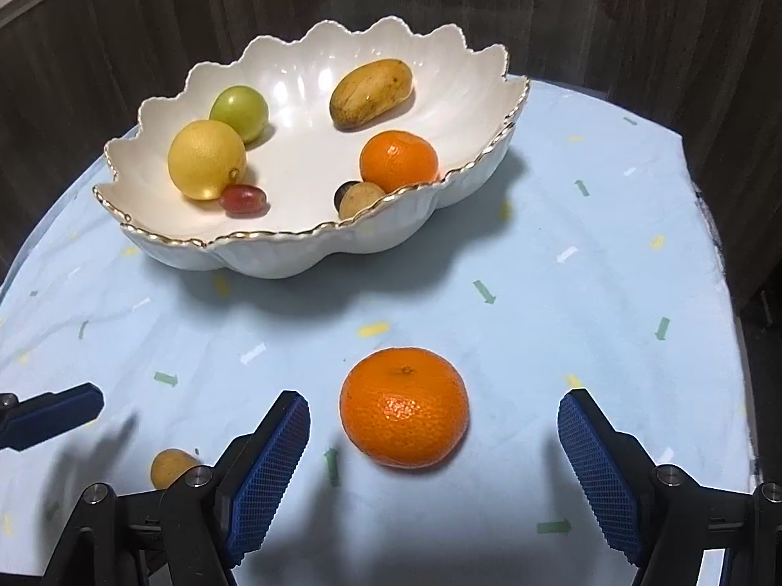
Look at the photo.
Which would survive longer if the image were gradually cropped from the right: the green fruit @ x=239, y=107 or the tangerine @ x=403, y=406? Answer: The green fruit.
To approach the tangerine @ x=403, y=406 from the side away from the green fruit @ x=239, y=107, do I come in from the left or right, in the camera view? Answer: Right.
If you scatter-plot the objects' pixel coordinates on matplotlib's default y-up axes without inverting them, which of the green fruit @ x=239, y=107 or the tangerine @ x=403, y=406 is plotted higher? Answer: The tangerine.
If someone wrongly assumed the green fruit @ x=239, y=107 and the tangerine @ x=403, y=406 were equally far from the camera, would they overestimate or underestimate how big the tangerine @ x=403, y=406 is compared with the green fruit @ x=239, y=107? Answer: Overestimate.
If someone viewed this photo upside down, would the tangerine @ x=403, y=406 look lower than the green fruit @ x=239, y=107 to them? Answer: No.
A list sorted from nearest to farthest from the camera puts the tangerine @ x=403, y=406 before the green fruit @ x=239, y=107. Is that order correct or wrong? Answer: Correct.
